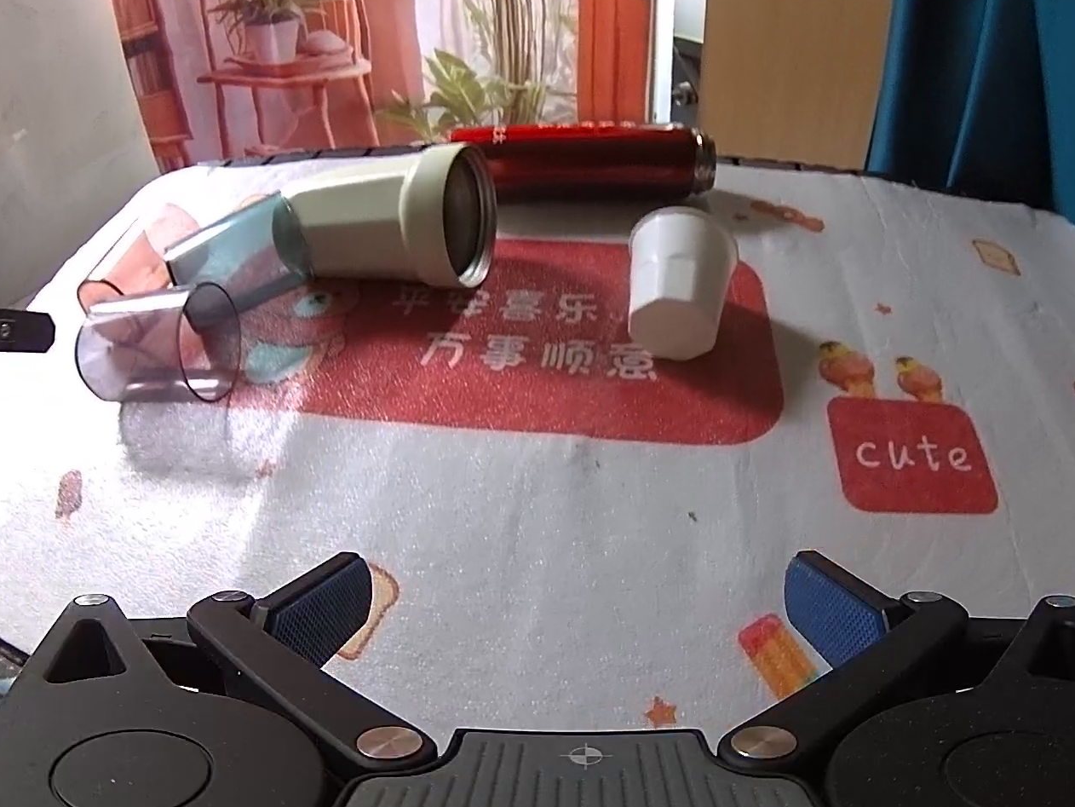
Q: I'm wondering whether the white cup is less wide than 0.02 meters. True or false?
A: False.
Q: I'm curious how long the white cup is. Give it in metres.
A: 0.086
